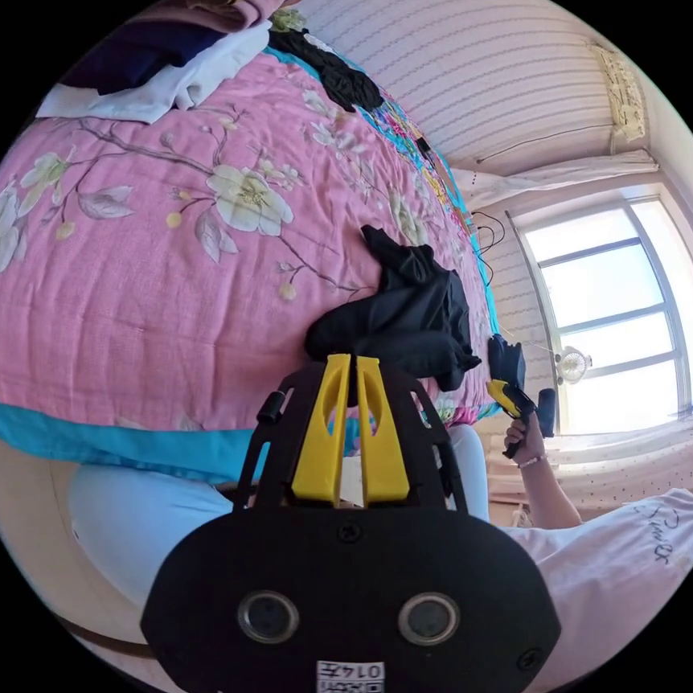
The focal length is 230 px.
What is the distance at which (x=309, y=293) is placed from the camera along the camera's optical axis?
249mm

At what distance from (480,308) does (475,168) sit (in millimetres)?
1768

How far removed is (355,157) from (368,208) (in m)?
0.163

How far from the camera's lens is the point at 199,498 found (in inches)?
6.70

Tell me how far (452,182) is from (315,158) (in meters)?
1.689

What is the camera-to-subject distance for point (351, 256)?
1.036 feet

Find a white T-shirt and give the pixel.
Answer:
(628, 555)

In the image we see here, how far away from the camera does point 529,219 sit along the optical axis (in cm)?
157.6

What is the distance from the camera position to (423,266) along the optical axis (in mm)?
431

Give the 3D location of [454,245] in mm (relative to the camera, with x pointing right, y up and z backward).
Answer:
(422, 403, -783)

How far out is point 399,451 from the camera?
0.070 m

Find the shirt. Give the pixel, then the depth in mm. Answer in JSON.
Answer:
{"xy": [416, 314], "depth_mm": 381}

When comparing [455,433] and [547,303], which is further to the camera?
[547,303]

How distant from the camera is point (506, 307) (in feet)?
5.376

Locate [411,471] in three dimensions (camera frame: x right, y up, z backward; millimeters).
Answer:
(20, -40, -63)

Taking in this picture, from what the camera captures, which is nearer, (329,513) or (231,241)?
(329,513)

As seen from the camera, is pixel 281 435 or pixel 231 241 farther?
pixel 231 241

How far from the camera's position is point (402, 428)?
78 mm

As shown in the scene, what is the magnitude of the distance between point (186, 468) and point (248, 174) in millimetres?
313
